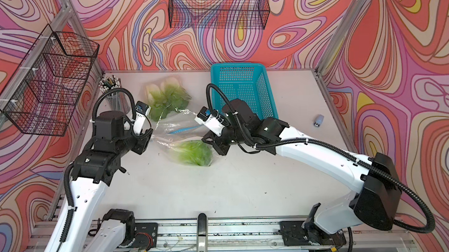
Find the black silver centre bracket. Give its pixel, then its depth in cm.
(202, 232), 71.5 cm
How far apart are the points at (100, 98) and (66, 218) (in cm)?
24.2
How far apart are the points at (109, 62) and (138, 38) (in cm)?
23.0
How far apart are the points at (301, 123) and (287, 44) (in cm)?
40.5
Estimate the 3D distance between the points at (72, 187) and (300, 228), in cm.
70.2
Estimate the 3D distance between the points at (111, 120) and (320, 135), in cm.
86.7
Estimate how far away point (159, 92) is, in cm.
103.0
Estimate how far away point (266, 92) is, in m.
1.023
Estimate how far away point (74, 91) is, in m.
0.726
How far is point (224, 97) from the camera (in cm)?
56.6
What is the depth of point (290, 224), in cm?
76.3
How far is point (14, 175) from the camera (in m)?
0.697
